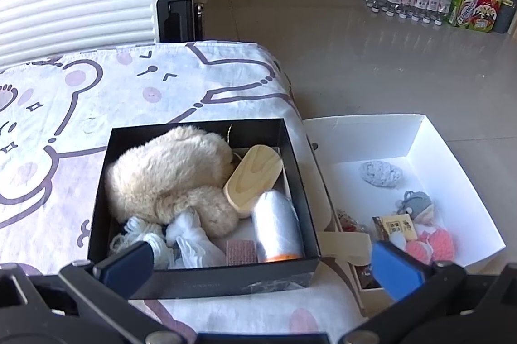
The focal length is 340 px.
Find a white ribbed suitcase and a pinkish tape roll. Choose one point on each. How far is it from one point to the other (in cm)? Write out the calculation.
White ribbed suitcase: at (77, 5), depth ≈ 52.5 cm
Pinkish tape roll: at (240, 251), depth ≈ 30.0 cm
Gap in the image plane ≈ 51.0 cm
Depth gap = 52.5 - 30.0 = 22.5 cm
Total distance = √(gap in the image plane² + depth gap²) = √(51.0² + 22.5²) = 55.7 cm
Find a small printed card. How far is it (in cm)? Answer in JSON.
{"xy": [397, 226], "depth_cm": 54.1}
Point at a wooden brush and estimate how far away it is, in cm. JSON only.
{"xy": [254, 181], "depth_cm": 36.9}
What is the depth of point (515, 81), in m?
1.05
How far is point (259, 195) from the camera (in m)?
0.36
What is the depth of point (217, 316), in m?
0.29
